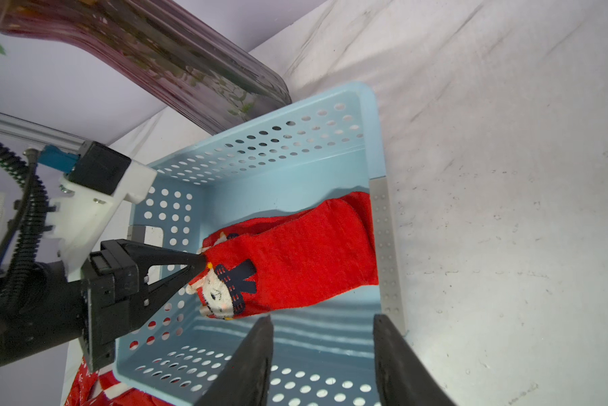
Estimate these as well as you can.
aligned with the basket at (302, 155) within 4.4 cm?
Yes

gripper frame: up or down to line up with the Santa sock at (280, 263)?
down

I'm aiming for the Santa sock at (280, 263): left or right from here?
left

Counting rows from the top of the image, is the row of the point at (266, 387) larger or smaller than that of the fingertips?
Larger

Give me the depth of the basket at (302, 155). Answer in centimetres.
24.9

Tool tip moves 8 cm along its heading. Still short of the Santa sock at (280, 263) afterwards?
Yes

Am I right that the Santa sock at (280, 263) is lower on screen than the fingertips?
No

